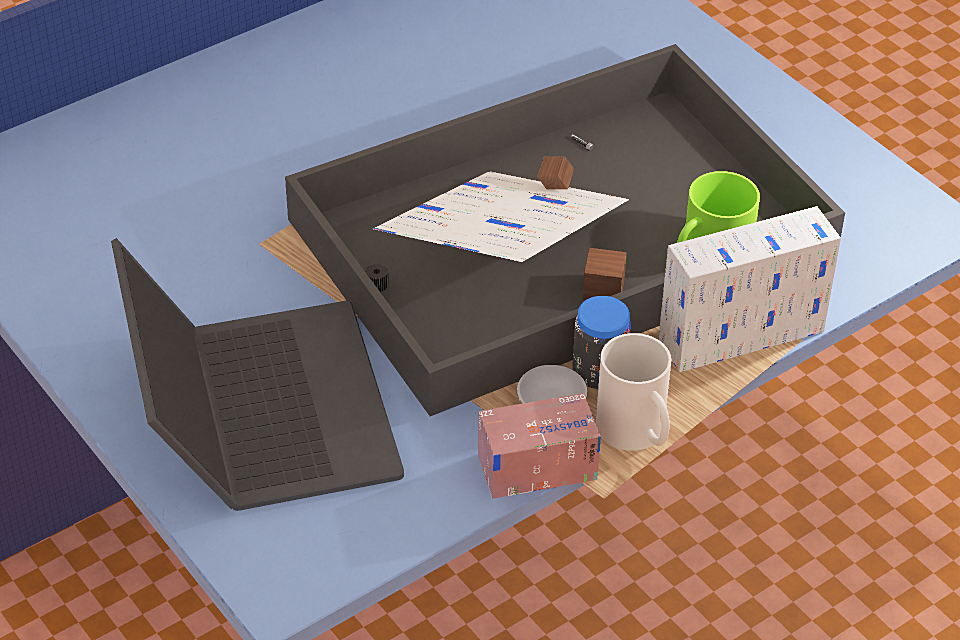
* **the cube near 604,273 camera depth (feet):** 8.5
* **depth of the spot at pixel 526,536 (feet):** 11.3
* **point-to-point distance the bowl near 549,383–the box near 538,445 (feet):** 0.6
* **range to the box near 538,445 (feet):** 7.7
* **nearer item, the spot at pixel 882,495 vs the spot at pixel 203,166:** spot at pixel 203,166
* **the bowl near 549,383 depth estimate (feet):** 8.3
